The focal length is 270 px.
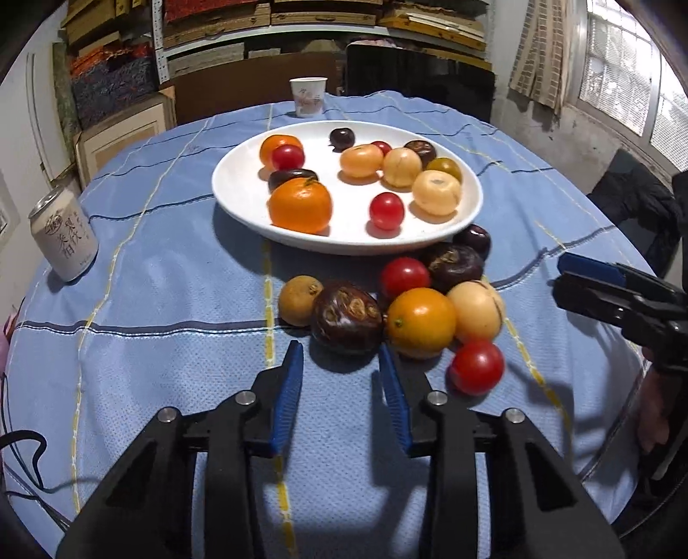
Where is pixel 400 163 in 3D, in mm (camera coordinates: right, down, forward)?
(56, -113, 227)

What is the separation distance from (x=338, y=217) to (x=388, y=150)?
0.11 meters

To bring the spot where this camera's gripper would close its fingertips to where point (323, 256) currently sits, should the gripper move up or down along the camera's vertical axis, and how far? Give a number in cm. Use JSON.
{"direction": "up", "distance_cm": 5.4}

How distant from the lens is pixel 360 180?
25.5 cm

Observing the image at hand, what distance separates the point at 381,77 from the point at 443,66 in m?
0.40

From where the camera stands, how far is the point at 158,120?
86.3cm

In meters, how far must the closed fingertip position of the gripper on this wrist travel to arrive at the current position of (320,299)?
0.03

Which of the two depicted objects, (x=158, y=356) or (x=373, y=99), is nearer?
(x=158, y=356)

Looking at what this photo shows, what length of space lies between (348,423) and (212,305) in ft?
0.37

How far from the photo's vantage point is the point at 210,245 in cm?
20.0

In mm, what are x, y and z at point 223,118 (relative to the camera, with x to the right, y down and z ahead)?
(-269, -381, 483)

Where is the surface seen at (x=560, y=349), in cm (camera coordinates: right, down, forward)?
(16.0, 4.8, 13.7)

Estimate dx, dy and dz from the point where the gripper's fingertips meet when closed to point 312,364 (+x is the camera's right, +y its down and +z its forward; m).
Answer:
(-0.015, 0.009, 0.009)

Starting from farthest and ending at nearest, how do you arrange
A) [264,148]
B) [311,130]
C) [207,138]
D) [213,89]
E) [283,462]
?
[213,89] → [207,138] → [311,130] → [264,148] → [283,462]

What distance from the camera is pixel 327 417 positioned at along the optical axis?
0.395ft

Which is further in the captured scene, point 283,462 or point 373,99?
point 373,99

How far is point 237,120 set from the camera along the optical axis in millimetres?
466

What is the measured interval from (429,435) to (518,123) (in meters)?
1.88

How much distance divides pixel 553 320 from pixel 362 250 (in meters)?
0.16

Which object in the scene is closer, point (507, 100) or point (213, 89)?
point (213, 89)

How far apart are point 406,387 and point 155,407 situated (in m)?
0.14

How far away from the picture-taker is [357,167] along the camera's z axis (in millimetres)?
239

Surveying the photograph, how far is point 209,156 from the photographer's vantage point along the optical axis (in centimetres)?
33.0

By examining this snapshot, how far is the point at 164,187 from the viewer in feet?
0.90

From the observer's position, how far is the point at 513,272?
188mm

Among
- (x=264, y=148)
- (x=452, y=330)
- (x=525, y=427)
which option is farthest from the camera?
(x=264, y=148)

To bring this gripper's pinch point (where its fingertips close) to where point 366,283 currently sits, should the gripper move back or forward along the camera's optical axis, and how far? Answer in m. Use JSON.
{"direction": "forward", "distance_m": 0.046}
